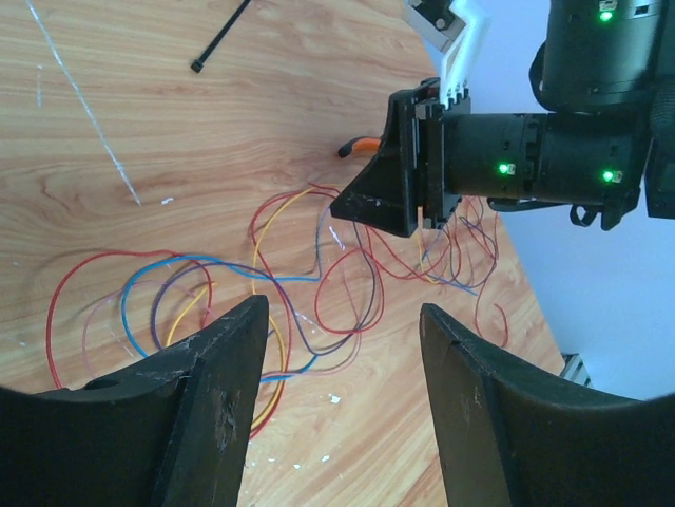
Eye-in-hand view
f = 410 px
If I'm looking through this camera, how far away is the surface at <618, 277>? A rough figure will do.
Roughly 25 in.
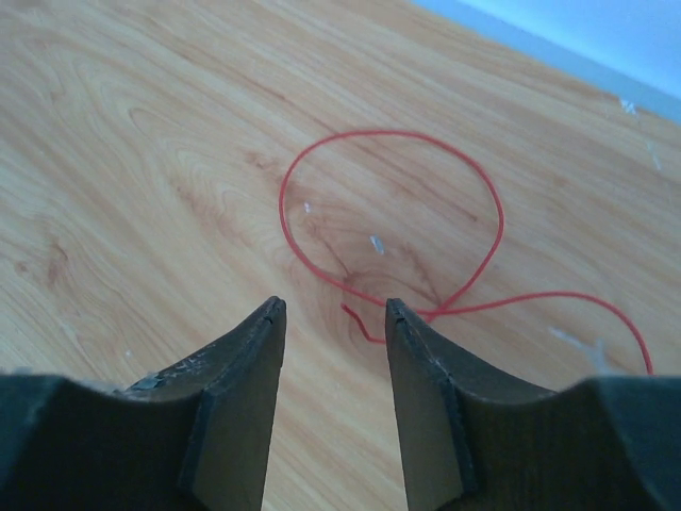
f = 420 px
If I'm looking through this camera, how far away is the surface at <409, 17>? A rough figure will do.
Roughly 9 in.
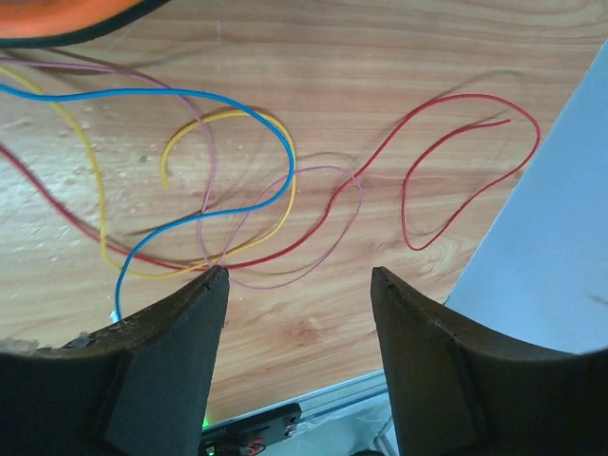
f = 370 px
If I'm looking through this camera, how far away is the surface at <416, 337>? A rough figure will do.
Roughly 4 in.
